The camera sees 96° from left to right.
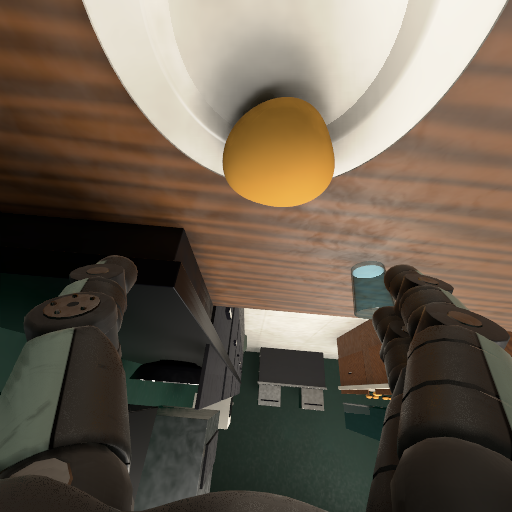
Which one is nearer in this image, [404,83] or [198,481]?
[404,83]

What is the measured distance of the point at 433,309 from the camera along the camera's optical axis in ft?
0.281

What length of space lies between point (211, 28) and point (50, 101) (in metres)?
0.176

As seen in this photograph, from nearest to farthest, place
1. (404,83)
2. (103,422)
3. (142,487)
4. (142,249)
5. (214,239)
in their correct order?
(103,422) → (404,83) → (142,249) → (214,239) → (142,487)

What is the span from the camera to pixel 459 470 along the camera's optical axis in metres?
0.035

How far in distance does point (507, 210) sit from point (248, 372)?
22.826 feet

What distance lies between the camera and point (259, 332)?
14.646 feet

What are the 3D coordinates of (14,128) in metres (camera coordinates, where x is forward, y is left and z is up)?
(0.248, 0.261, 0.138)

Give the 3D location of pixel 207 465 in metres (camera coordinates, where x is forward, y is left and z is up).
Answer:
(1.296, 0.274, -1.184)

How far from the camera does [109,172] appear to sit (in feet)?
0.952

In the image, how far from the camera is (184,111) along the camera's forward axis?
0.204 m

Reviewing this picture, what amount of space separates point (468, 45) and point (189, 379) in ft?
4.118

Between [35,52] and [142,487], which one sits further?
[142,487]

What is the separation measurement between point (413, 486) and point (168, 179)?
1.049ft

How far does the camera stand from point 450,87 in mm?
170

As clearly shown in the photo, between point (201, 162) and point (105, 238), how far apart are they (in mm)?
228

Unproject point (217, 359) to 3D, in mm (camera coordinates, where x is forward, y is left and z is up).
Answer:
(853, 143, -385)

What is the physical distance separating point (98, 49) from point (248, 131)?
13.6 cm

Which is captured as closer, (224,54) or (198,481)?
(224,54)

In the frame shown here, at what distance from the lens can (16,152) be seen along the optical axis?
0.275 m

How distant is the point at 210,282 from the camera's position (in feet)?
1.863

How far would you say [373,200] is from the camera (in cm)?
29.6

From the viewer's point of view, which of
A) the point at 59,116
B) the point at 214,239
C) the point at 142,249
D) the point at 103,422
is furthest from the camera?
the point at 214,239
